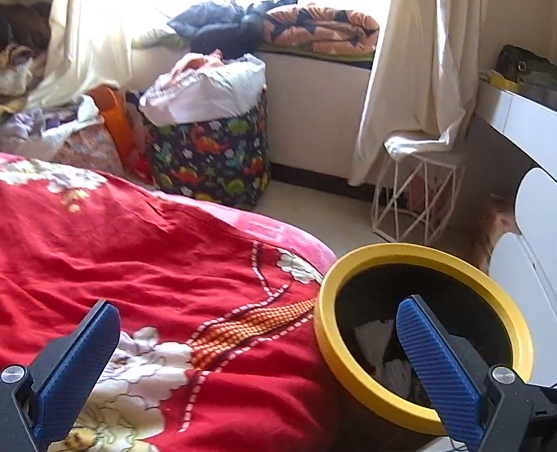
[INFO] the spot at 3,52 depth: 105 centimeters
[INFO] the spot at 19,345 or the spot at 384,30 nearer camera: The spot at 19,345
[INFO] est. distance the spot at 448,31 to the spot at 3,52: 194 centimeters
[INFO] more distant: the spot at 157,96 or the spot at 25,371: The spot at 157,96
